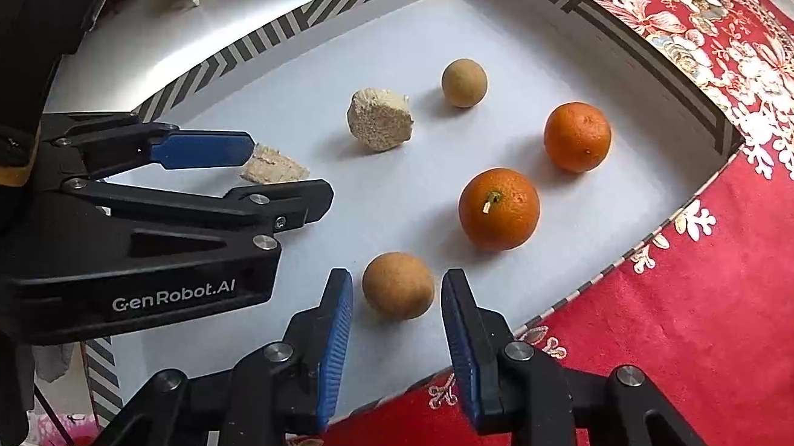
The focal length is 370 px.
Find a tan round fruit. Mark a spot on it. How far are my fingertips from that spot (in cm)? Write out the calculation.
Where the fingertips would meet: at (393, 290), depth: about 12.9 cm
Tan round fruit: at (399, 282), depth: about 13.1 cm
Ahead = object depth - fingertip depth = 13.1 - 12.9 = 0.2 cm
Right of the fingertips: about 0.2 cm
Down from the fingertips: about -0.2 cm
Total distance = sqrt(ahead^2 + right^2 + down^2) = sqrt(0.2^2 + 0.2^2 + (-0.2)^2) = 0.3 cm
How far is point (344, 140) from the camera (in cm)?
20.1
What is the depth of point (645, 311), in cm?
12.4
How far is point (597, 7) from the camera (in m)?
0.170
